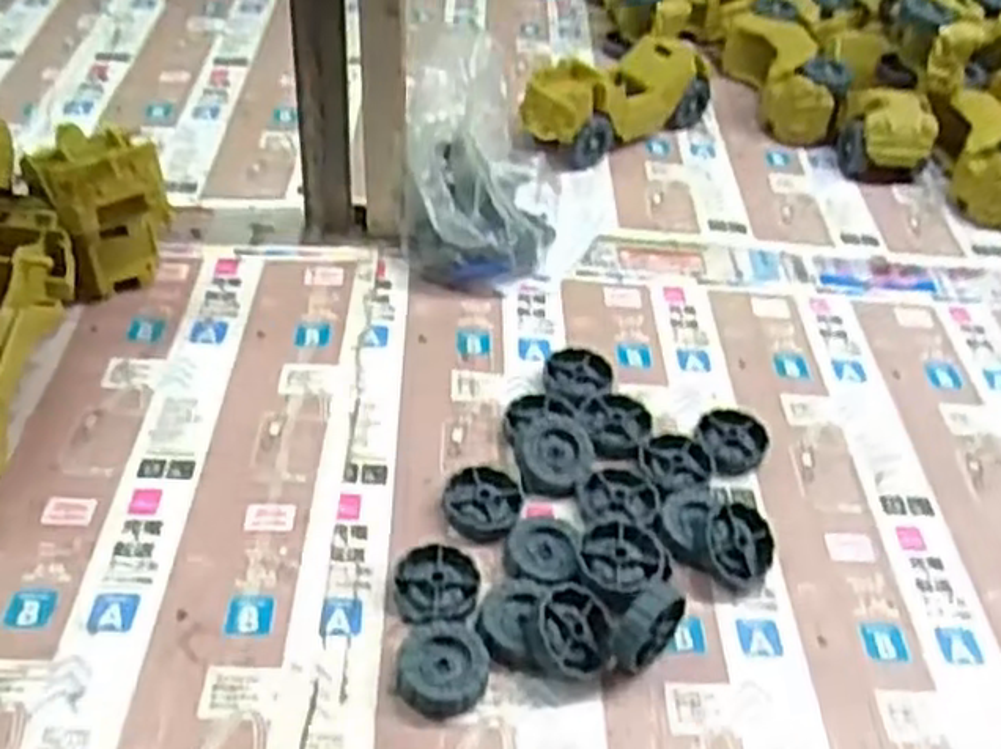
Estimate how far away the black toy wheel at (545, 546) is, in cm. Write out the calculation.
Opposite edges: (503, 550), (578, 550)
Physical span: about 3.5 cm
Span in pixels = 578 - 503 = 75 px
Focal length: about 1030 px
Distance from the camera = focal length * physical span / span in pixels = 1030 * 3.5 / 75 = 48.1 cm
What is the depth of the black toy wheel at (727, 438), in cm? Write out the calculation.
Opposite edges: (694, 435), (769, 436)
Physical span: about 4.0 cm
Span in pixels = sqrt((769 - 694)^2 + (436 - 435)^2) = 75 px
Distance from the camera = focal length * physical span / span in pixels = 1030 * 4.0 / 75 = 54.9 cm
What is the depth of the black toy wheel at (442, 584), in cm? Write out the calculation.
Opposite edges: (392, 581), (480, 581)
Physical span: about 3.9 cm
Span in pixels = 480 - 392 = 88 px
Distance from the camera = focal length * physical span / span in pixels = 1030 * 3.9 / 88 = 45.6 cm
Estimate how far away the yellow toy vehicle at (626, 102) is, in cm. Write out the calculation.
Opposite edges: (523, 130), (705, 59)
Physical span: about 14.5 cm
Span in pixels = sqrt((705 - 523)^2 + (130 - 59)^2) = 195 px
Distance from the camera = focal length * physical span / span in pixels = 1030 * 14.5 / 195 = 76.6 cm
